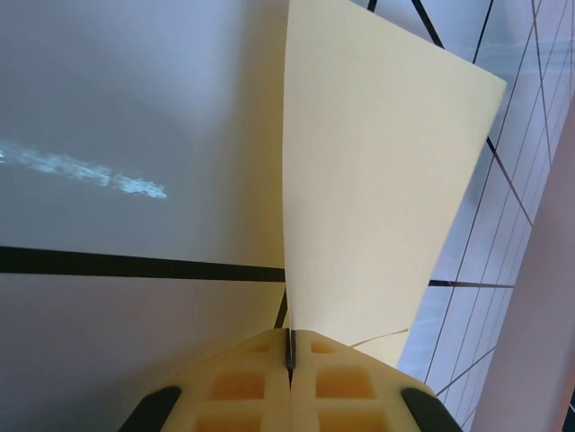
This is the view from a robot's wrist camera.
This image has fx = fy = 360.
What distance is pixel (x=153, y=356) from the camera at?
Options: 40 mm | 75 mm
75 mm
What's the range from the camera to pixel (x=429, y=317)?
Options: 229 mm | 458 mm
229 mm
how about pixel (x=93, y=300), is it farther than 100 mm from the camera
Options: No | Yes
No
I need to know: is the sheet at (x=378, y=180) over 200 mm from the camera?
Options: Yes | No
No
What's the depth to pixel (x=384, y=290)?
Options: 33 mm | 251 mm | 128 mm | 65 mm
128 mm
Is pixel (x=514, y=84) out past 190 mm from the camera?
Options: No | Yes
Yes
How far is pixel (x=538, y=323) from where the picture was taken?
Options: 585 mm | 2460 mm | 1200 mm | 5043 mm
585 mm
